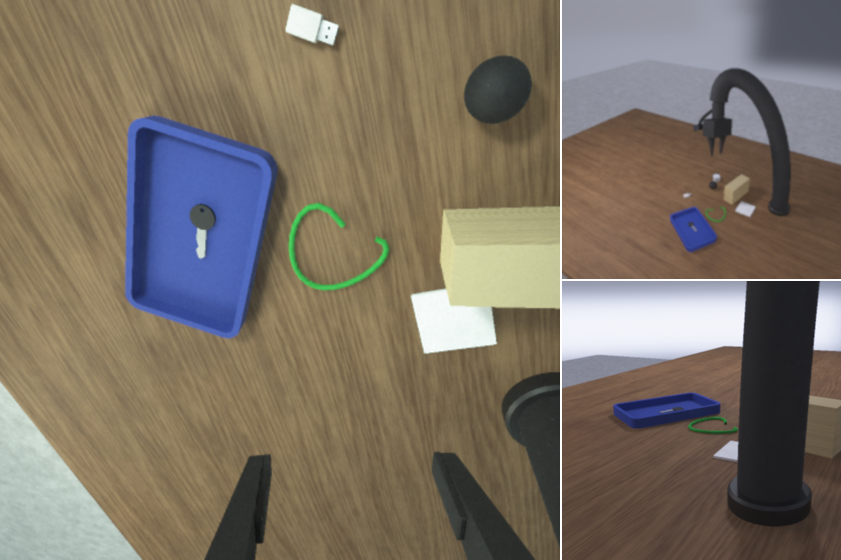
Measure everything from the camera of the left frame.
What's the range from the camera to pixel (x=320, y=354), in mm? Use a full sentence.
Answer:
The distance between the lens and pixel (x=320, y=354) is 408 mm.
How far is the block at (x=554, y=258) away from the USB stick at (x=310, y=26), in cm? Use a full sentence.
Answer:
The segment joining the block at (x=554, y=258) and the USB stick at (x=310, y=26) has a length of 21.9 cm.
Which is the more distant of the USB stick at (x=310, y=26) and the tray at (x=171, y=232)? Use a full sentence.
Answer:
Out of the USB stick at (x=310, y=26) and the tray at (x=171, y=232), the one further from the camera is the tray.
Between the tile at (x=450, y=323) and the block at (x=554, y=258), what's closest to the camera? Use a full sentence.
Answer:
From the camera's viewpoint, the closer of the tile at (x=450, y=323) and the block at (x=554, y=258) is the block.
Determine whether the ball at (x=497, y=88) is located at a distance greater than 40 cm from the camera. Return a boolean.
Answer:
False
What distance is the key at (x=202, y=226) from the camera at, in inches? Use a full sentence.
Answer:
The camera is separated from the key at (x=202, y=226) by 14.3 in.
